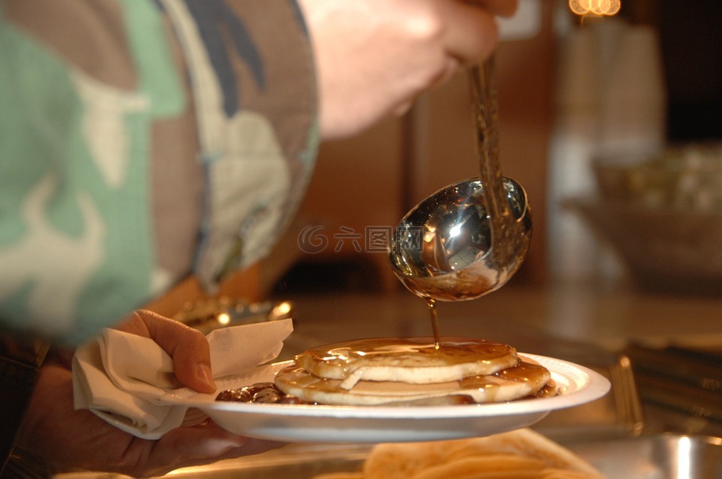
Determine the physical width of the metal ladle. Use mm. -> 66
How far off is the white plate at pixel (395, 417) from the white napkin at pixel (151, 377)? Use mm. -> 194
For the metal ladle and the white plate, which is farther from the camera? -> metal ladle
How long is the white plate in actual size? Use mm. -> 211
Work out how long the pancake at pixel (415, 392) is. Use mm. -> 136
